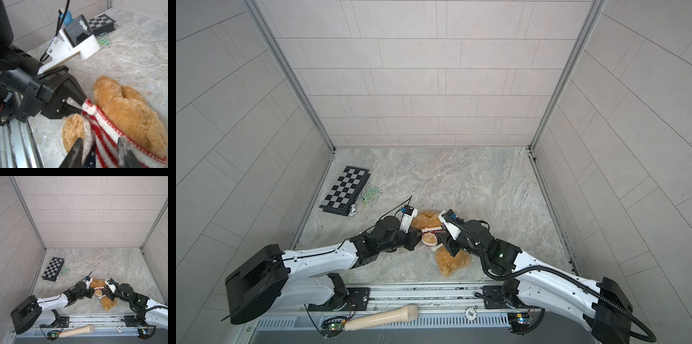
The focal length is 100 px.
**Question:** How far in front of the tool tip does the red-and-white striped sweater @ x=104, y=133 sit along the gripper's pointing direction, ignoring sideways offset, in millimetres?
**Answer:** Around 28 mm

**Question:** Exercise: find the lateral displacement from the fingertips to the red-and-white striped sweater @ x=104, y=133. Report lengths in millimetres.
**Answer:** Right by 9 mm

